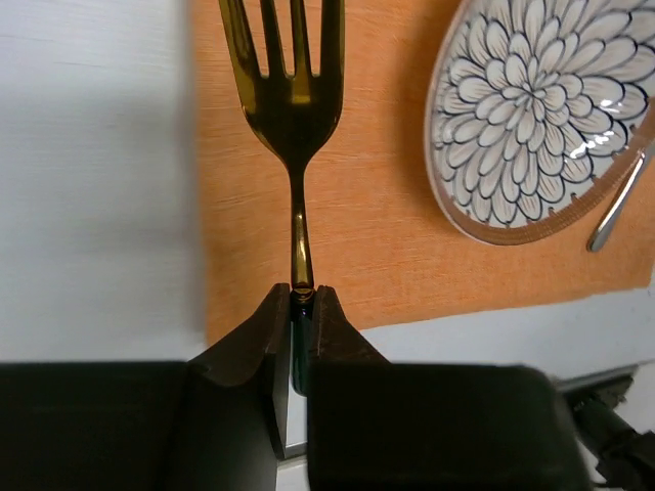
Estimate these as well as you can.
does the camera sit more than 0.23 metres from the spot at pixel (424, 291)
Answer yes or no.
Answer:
Yes
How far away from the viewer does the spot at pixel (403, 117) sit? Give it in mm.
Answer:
255 millimetres
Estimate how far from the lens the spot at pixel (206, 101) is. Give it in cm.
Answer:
19.4 centimetres
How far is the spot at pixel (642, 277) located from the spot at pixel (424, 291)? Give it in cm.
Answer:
25.0 centimetres
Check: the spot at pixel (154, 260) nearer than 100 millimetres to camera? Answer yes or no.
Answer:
No
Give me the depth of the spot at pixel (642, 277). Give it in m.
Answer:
0.399 metres
